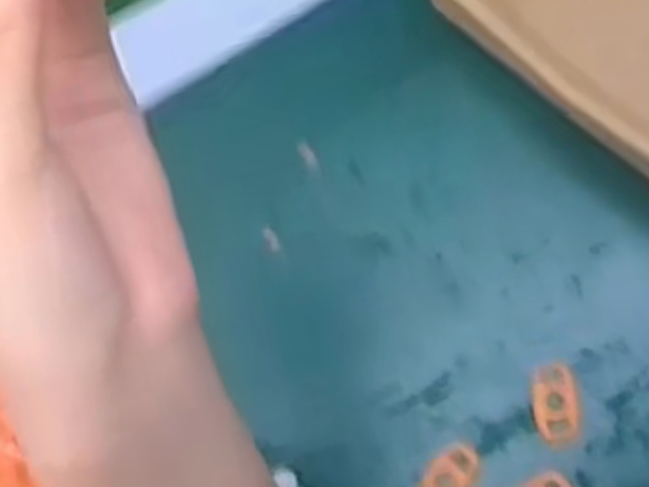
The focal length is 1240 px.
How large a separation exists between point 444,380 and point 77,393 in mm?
249

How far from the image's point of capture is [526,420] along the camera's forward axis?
49.9 centimetres

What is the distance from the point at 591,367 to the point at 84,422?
0.859 feet

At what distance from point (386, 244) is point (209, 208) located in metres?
0.075

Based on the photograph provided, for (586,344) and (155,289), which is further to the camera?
(586,344)

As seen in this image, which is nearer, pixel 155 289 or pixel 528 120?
pixel 155 289

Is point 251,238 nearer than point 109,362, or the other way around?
point 109,362

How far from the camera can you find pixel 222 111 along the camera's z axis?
533mm

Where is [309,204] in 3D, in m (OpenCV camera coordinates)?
(-0.006, -0.017, 0.528)

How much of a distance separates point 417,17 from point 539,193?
9.3cm

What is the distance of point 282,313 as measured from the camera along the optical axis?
524 mm

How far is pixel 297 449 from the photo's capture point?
0.513 m

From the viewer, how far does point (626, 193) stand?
1.677ft

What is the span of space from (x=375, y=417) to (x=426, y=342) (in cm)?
3.6

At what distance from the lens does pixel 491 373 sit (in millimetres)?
509

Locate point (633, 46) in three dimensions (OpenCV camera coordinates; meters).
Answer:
(0.133, -0.085, 0.522)

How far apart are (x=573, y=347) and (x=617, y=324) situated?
2.0cm

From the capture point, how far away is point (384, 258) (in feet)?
1.719

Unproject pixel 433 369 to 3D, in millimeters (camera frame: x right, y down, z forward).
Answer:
(45, 52, 514)

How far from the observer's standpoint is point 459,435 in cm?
50.5

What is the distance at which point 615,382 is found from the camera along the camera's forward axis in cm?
49.7
